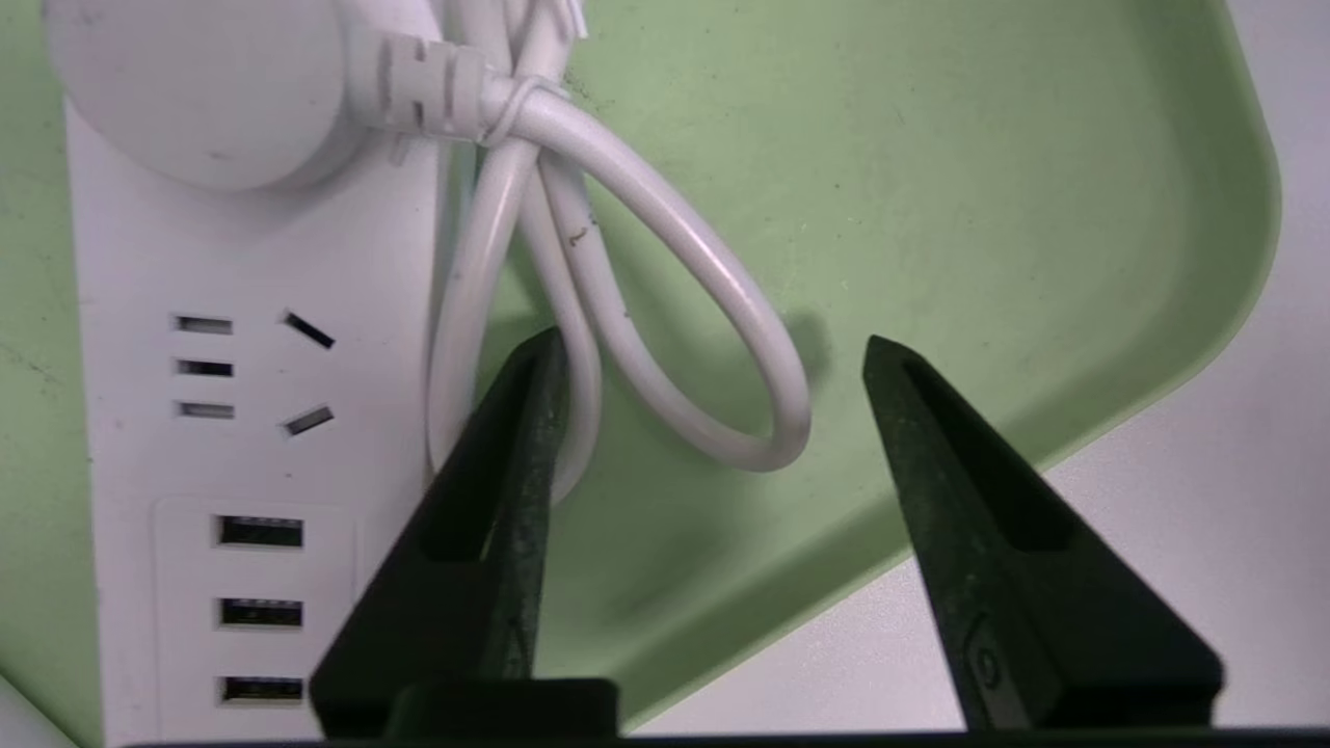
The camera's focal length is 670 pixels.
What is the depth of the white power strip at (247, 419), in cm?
10.8
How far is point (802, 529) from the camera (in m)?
0.149
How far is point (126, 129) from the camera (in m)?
0.084
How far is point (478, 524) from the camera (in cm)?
9.0
